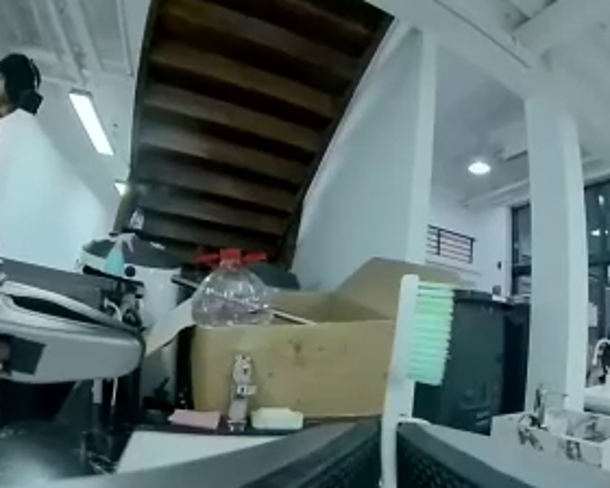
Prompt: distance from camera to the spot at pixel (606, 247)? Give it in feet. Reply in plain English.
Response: The range from the camera to the spot at pixel (606, 247) is 12.6ft.

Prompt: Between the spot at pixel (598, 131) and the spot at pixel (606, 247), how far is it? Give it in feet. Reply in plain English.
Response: As the crow flies, the spot at pixel (606, 247) to the spot at pixel (598, 131) is 11.9ft.

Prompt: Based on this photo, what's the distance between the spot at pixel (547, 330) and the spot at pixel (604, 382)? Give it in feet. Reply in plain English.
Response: The distance from the spot at pixel (547, 330) to the spot at pixel (604, 382) is 3.4ft.

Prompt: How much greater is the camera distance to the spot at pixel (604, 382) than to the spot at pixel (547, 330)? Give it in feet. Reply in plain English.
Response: The difference in camera distance, the spot at pixel (604, 382) minus the spot at pixel (547, 330), is 0.9ft.

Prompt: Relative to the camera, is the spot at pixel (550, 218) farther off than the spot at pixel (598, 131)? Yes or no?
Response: No.

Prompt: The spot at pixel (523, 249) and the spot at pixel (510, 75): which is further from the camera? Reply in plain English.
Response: In this photo, of the spot at pixel (523, 249) and the spot at pixel (510, 75), the more distant one is the spot at pixel (523, 249).

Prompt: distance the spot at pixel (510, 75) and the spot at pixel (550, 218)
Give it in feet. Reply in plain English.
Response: The straight-line distance between the spot at pixel (510, 75) and the spot at pixel (550, 218) is 2.9ft.

